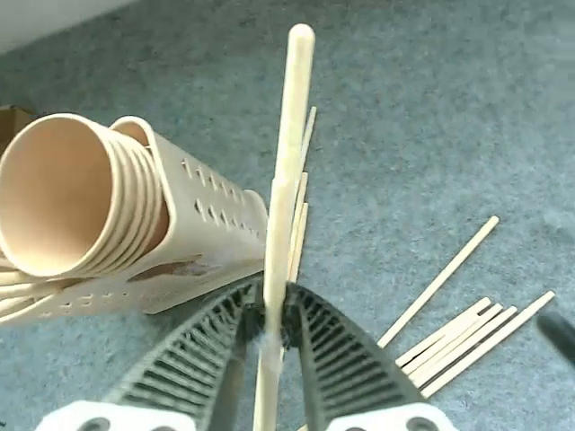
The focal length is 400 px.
**Question:** The cups at (73,193) vs pixel (137,409): is the first one nearer the camera?
**Answer:** Nope.

**Question:** Depth of pixel (476,321) from the viewer? In centimetres, please. Tell me briefly.
**Answer:** Looking through the camera, pixel (476,321) is about 28.6 cm away.

**Question:** What's the distance from my viewpoint to pixel (194,311)? In centimetres, please. Tell me briefly.
**Answer:** The depth at pixel (194,311) is 35.0 cm.

**Question:** How far away does pixel (454,387) sit from the point where this was shot? In centimetres, please. Tell me briefly.
**Answer:** Pixel (454,387) has a depth from the camera of 28.5 cm.

**Question:** Need depth of pixel (237,351) from the camera. In centimetres, please. Tell me briefly.
**Answer:** The z-distance from the camera to pixel (237,351) is 10.3 cm.

**Question:** which is deeper pixel (289,122) or pixel (44,383)
Use a full sentence.
**Answer:** Looking at pixel (289,122) and pixel (44,383), the one further back is pixel (44,383).

**Question:** Estimate how far the cups at (73,193) lies from pixel (137,409) in the physical scene. In centimetres, please. Use a full sentence.
**Answer:** A string stretched from pixel (137,409) to the cups at (73,193) would measure 18.2 cm.

